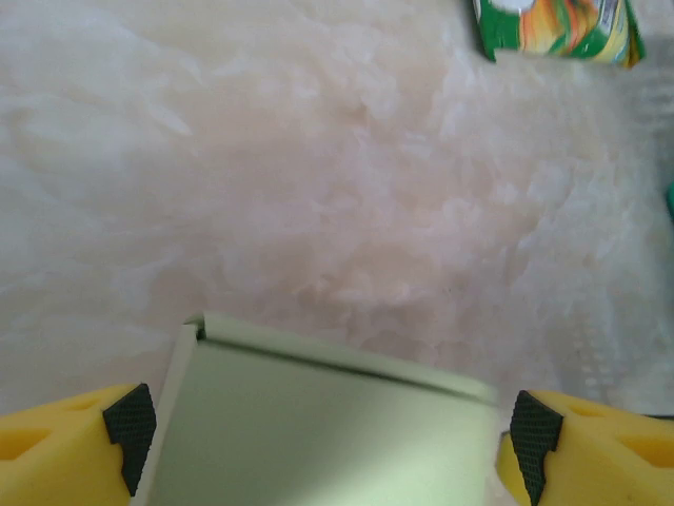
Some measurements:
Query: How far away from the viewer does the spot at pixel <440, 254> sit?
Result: That's 7.9 inches.
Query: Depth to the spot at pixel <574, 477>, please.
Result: The camera is 2.9 inches from the spot at pixel <574, 477>.
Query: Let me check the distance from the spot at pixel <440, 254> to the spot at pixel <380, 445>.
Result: About 3.6 inches apart.
